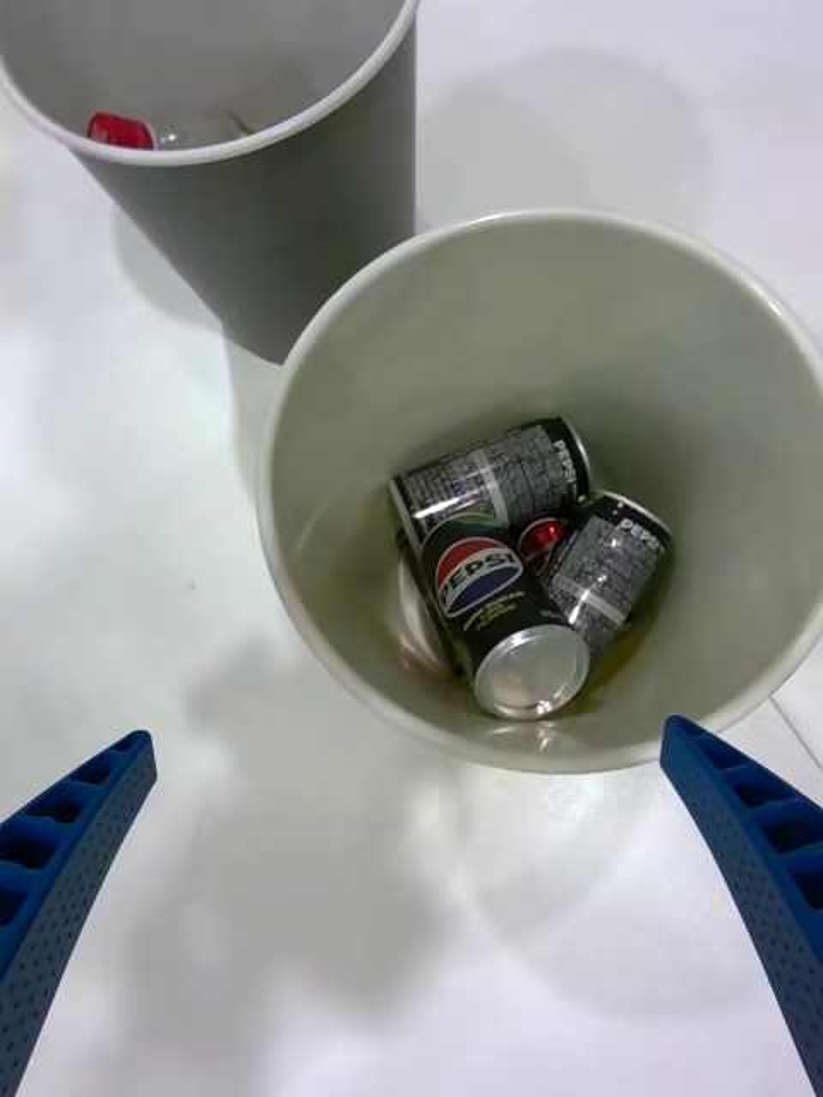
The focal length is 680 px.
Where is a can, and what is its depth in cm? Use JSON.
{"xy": [510, 641], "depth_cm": 27.8}
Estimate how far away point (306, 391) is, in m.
0.26
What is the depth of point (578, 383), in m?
0.35
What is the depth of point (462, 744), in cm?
21.5
